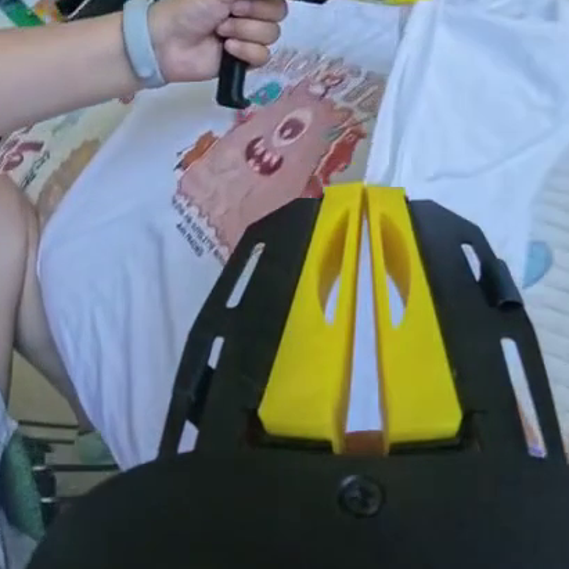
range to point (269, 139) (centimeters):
31
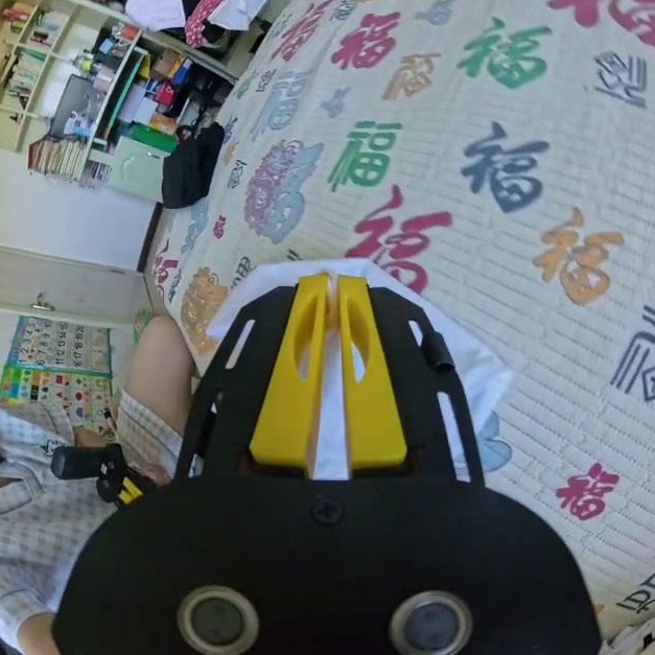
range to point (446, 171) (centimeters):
21
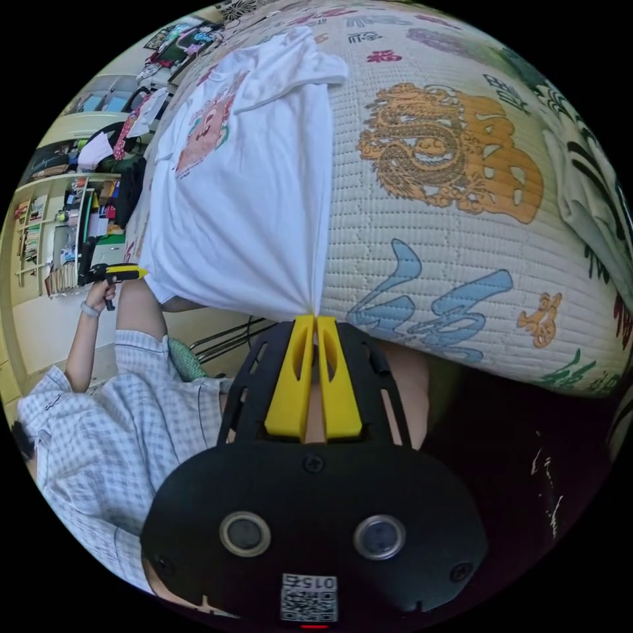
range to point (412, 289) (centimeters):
12
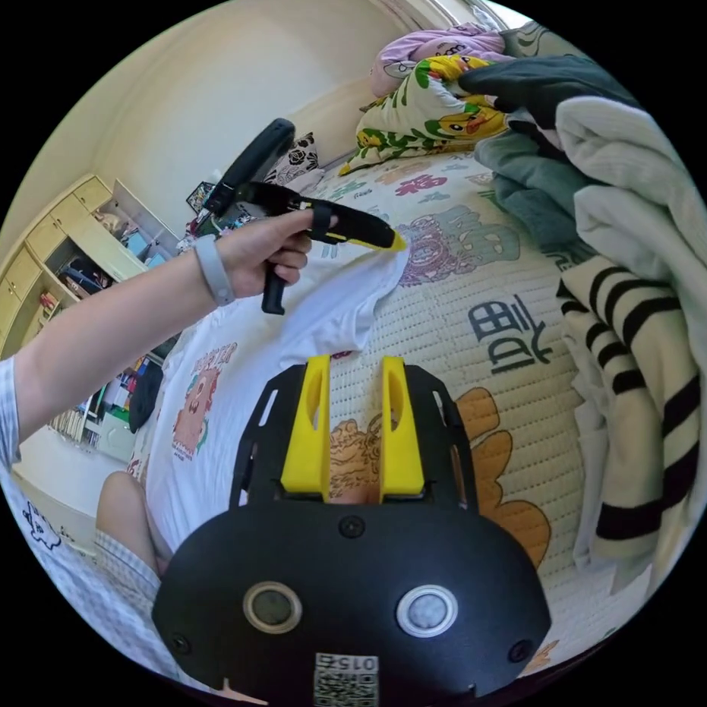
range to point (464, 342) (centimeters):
14
